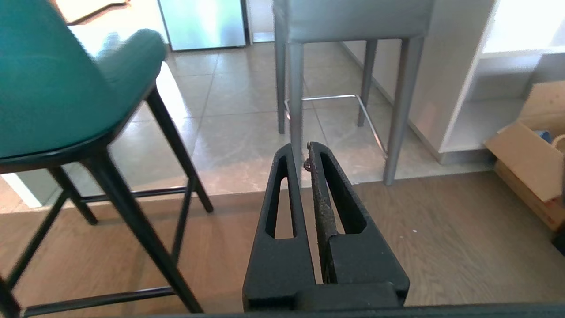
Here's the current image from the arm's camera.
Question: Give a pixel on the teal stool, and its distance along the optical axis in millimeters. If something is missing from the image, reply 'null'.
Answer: 53,79, 328 mm

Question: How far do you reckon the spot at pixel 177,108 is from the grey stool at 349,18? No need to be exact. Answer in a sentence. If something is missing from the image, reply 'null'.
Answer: The distance from the spot at pixel 177,108 to the grey stool at 349,18 is 1218 mm.

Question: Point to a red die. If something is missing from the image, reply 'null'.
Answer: null

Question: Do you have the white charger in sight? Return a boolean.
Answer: False

